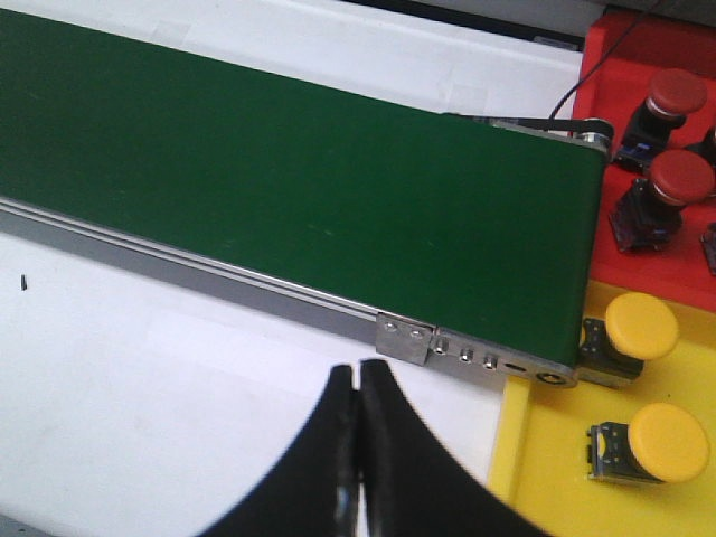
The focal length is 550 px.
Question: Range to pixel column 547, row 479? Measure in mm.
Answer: The camera is 335 millimetres from pixel column 547, row 479.

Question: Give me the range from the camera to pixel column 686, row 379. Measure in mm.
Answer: Roughly 361 millimetres from the viewpoint.

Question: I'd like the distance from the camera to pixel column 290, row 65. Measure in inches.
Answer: The camera is 19.4 inches from pixel column 290, row 65.

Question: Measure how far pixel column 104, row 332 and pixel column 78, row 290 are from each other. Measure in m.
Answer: Close to 0.041 metres.

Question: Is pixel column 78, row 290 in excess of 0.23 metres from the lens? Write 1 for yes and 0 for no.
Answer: 1

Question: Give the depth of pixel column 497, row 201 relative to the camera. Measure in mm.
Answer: That's 344 millimetres.

